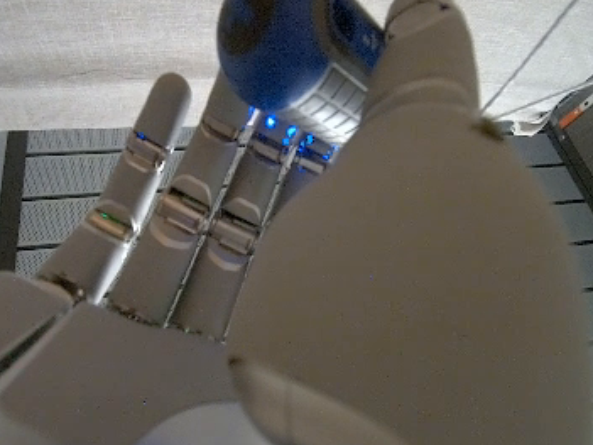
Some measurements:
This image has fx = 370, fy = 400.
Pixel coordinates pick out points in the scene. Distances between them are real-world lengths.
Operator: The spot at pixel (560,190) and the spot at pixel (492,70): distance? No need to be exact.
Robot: 1.26 meters
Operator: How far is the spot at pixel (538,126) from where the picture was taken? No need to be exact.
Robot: 1.05 meters
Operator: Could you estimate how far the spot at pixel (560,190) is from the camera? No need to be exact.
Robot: 1.87 meters
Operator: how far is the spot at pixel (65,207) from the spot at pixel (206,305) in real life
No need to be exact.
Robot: 1.48 meters
